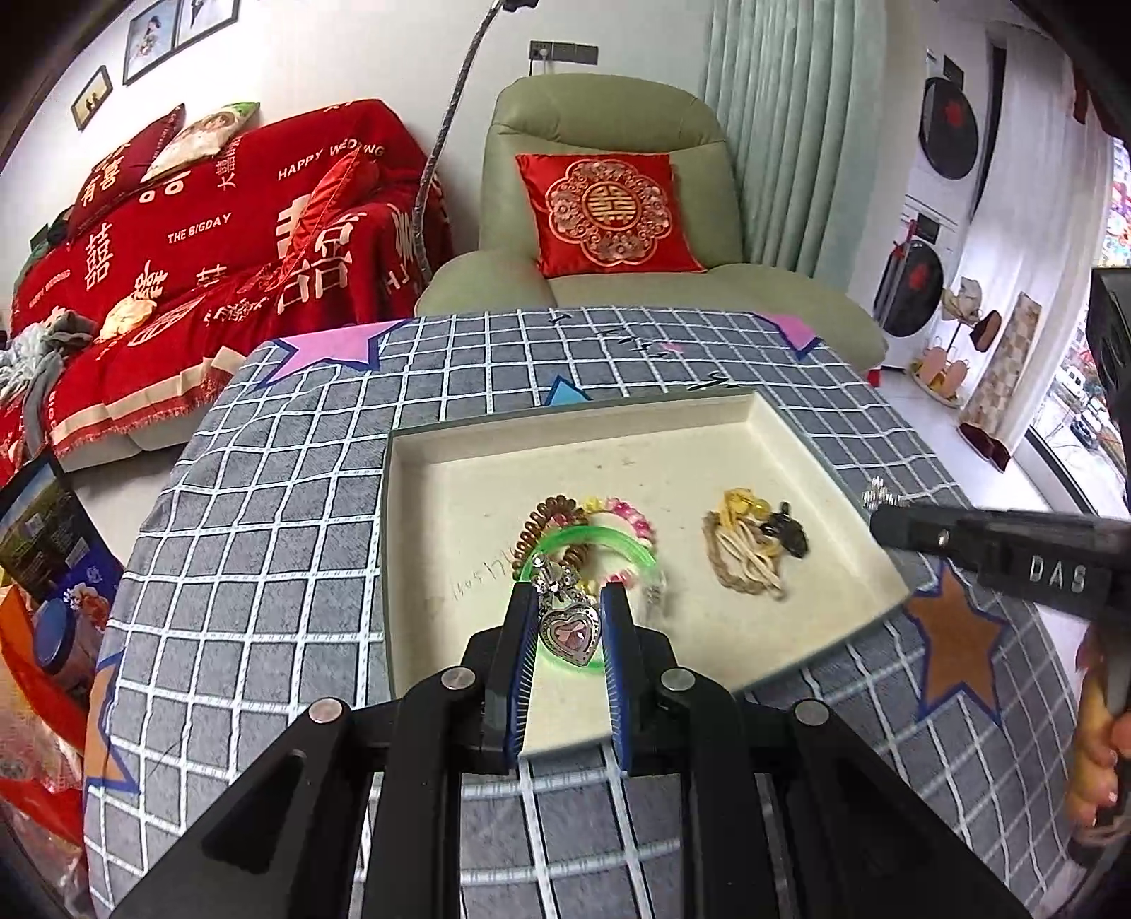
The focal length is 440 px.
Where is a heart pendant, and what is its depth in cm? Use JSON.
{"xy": [571, 633], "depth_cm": 12.1}
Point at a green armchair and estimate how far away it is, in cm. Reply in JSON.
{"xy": [555, 113], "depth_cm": 88.2}
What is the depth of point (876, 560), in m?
0.229
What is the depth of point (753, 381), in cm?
40.9
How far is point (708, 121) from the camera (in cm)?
95.9
